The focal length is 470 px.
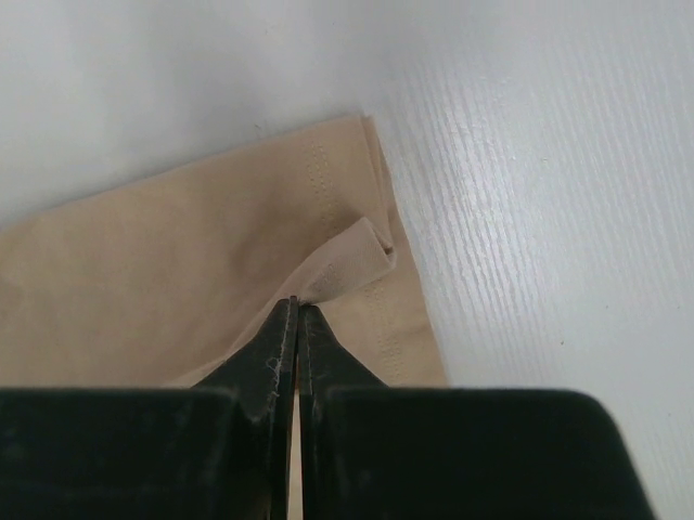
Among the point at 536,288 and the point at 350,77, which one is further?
the point at 536,288

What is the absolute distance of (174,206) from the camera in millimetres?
189

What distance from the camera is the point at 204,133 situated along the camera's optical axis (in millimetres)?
188

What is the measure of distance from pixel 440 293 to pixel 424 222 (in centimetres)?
3.1

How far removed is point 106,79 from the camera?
0.183 m

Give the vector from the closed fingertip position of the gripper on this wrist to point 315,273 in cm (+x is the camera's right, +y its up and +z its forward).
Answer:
(0.3, 1.2, 4.0)

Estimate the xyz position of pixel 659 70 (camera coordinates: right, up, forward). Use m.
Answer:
(0.118, 0.072, 0.187)

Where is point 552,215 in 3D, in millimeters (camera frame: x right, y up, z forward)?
(83, 18, 198)

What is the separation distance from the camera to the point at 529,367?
213mm

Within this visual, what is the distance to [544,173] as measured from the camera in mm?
195

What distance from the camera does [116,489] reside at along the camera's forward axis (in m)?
0.029

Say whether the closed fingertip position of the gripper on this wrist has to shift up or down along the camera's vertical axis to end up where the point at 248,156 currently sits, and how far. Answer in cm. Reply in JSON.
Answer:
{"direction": "up", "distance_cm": 5.9}

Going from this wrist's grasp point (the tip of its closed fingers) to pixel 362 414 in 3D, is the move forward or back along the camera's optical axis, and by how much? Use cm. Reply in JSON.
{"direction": "back", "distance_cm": 11.5}

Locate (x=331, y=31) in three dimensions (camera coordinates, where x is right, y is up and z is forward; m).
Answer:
(-0.006, 0.088, 0.181)

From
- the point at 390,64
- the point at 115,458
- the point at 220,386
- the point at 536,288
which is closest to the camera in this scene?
the point at 115,458

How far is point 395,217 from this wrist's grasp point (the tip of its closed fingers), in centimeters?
6.8

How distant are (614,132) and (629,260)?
5.3cm

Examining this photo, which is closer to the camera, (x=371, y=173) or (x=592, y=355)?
(x=371, y=173)

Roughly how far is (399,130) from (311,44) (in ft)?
0.157

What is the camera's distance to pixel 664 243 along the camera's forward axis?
202 millimetres

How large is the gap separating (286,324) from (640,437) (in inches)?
7.48

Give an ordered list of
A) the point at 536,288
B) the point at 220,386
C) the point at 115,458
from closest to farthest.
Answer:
the point at 115,458 → the point at 220,386 → the point at 536,288

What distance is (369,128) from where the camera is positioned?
0.614 ft

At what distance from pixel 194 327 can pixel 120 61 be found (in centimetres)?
11.5

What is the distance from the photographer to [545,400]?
1.41 inches

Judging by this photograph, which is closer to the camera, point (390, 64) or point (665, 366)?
point (390, 64)

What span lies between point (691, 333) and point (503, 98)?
129 mm
